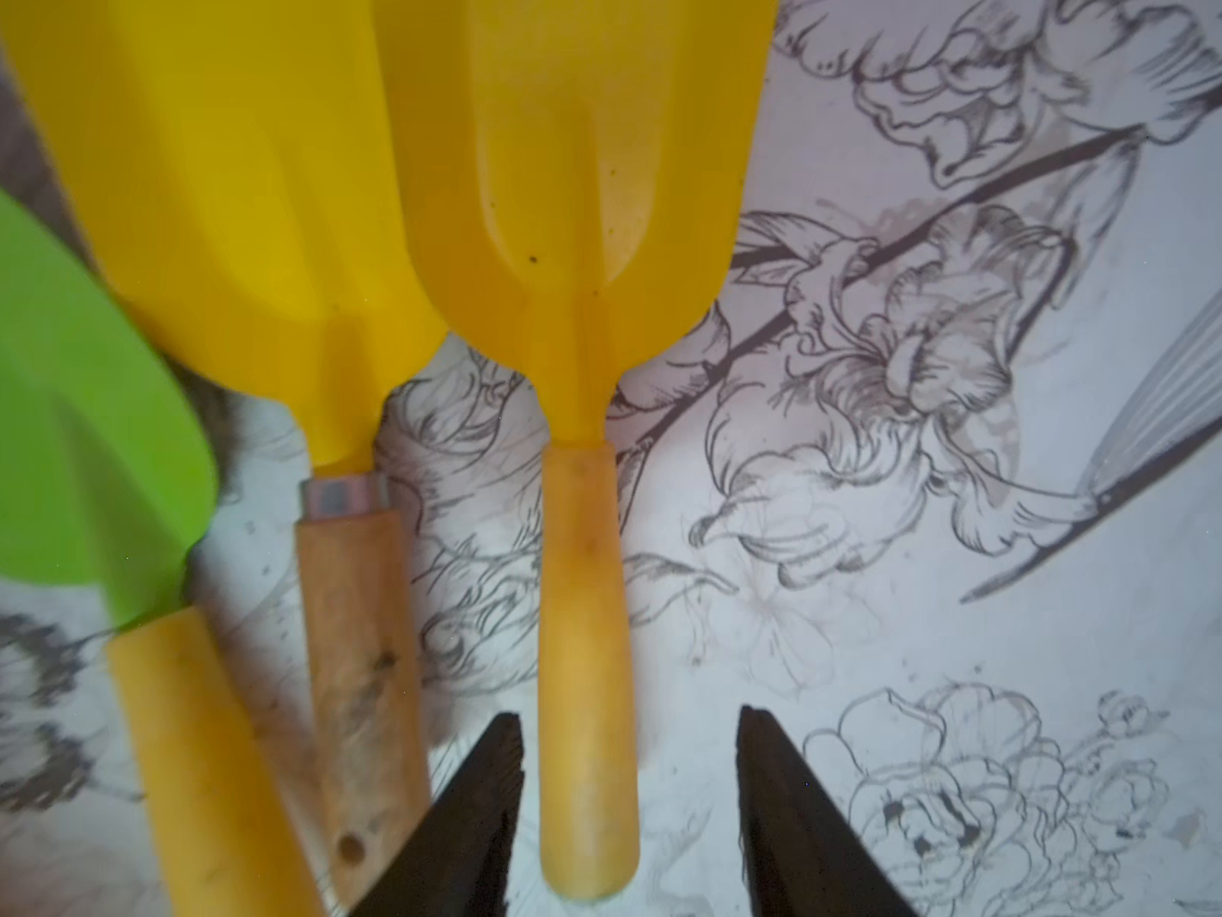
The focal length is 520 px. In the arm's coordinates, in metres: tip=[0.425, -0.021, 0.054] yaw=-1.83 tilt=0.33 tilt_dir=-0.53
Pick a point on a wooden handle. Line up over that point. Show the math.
Wooden handle: pixel (235, 870)
Where the gripper would land: (628, 679)
Offset right in the picture ≈ -0.085 m
Offset up in the picture ≈ -0.036 m
Picture right, in the arm's axes = (cos(yaw), sin(yaw)) = (cos(-1.83), sin(-1.83)) = (-0.256, -0.967)
Picture up, in the arm's axes = (-sin(yaw), cos(yaw)) = (0.967, -0.256)
Move = offset right × picture right + offset up × picture up = -0.085 × (-0.256, -0.967) + (-0.036) × (0.967, -0.256) = (-0.013, 0.091) m
Target = tip + move = (0.425, -0.021) + (-0.013, 0.091) = (0.412, 0.070) m
Distance to move = √((-0.013)² + 0.091²) = 0.092 m
Lined up already (within 0.02 m)? 0.092 ≥ 0.02, so no
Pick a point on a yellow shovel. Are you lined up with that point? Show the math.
Yellow shovel: pixel (210, 112)
Where the gripper would land: (628, 679)
Offset right in the picture ≈ -0.082 m
Offset up in the picture ≈ 0.110 m
Picture right, in the arm's axes = (cos(yaw), sin(yaw)) = (cos(-1.83), sin(-1.83)) = (-0.256, -0.967)
Picture up, in the arm's axes = (-sin(yaw), cos(yaw)) = (0.967, -0.256)
Move = offset right × picture right + offset up × picture up = -0.082 × (-0.256, -0.967) + 0.110 × (0.967, -0.256) = (0.127, 0.051) m
Target = tip + move = (0.425, -0.021) + (0.127, 0.051) = (0.552, 0.030) m
Distance to move = √(0.127² + 0.051²) = 0.137 m
Lined up (within 0.02 m)? 0.137 ≥ 0.02, so no
